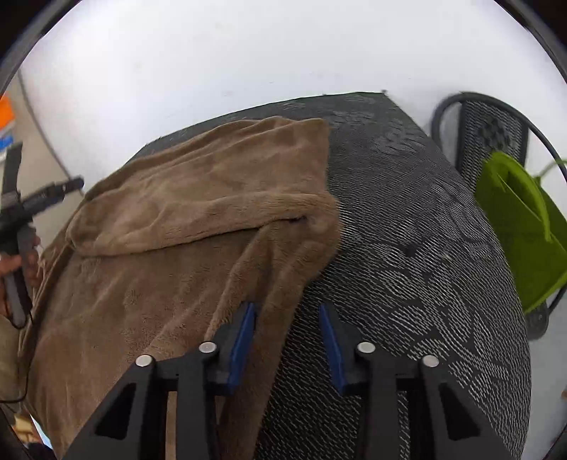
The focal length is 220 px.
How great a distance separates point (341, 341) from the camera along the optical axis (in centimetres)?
7.8

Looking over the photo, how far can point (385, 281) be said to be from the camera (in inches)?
5.10

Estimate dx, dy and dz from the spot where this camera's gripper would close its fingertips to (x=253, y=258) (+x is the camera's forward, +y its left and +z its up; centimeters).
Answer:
(0.6, 2.1, 2.9)

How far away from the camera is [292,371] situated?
10.9cm

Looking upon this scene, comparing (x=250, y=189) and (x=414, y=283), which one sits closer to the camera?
(x=414, y=283)

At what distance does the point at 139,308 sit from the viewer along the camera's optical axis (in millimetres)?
144

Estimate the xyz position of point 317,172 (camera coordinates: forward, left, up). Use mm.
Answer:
(178, -26, 64)

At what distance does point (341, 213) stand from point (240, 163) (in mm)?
127

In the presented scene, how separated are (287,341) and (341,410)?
0.052 metres

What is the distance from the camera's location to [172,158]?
334 mm

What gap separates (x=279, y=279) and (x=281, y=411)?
78mm

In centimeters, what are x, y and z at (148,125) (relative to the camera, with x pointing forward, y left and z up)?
(55.7, 47.8, 42.2)

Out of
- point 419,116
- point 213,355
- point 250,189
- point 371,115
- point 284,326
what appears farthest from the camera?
point 419,116

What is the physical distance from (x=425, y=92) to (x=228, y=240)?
61.3 centimetres

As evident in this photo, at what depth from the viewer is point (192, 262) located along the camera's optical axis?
0.522 feet

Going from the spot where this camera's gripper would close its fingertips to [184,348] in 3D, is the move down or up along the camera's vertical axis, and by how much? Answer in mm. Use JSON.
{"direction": "down", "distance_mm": 25}

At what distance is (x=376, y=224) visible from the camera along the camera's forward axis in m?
0.161

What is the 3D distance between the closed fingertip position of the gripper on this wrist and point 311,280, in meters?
0.025

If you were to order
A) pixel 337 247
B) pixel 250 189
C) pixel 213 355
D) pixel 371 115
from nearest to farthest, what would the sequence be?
pixel 213 355
pixel 337 247
pixel 250 189
pixel 371 115

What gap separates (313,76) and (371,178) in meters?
0.425

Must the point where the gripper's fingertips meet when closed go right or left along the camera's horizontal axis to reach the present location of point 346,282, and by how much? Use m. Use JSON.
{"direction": "right", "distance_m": 0.037}

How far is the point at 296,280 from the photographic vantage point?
0.128 metres

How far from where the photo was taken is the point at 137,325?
0.134m

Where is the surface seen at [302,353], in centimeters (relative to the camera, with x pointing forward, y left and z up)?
(11.4, -0.9, -6.1)

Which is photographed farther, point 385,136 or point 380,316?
point 385,136

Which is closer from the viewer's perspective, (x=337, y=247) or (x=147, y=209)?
(x=337, y=247)

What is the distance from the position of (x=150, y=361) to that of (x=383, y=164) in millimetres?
254
